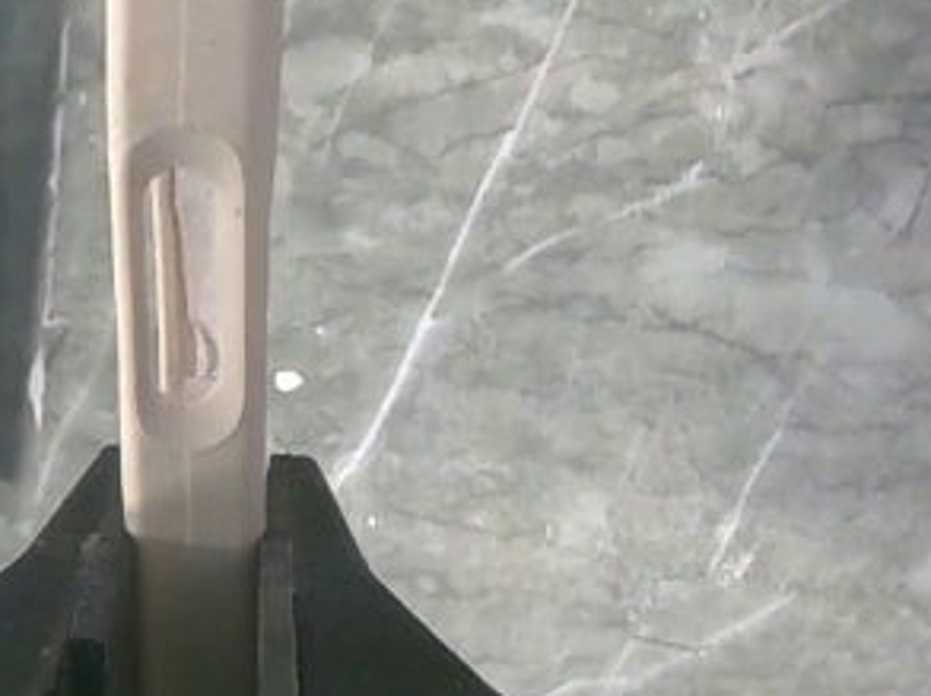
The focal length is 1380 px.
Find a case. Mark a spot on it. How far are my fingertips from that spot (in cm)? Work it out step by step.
Where the fingertips would meet: at (213, 475), depth: about 14.9 cm
Case: at (201, 23), depth: about 9.5 cm
Forward = object depth - fingertip depth = 9.5 - 14.9 = -5.4 cm
Right of the fingertips: about 0.1 cm
Down from the fingertips: about -3.8 cm
Distance = sqrt(forward^2 + right^2 + down^2) = sqrt((-5.4)^2 + 0.1^2 + (-3.8)^2) = 6.6 cm
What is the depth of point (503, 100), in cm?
28.2
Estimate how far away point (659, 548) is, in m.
0.267
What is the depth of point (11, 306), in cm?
38.4
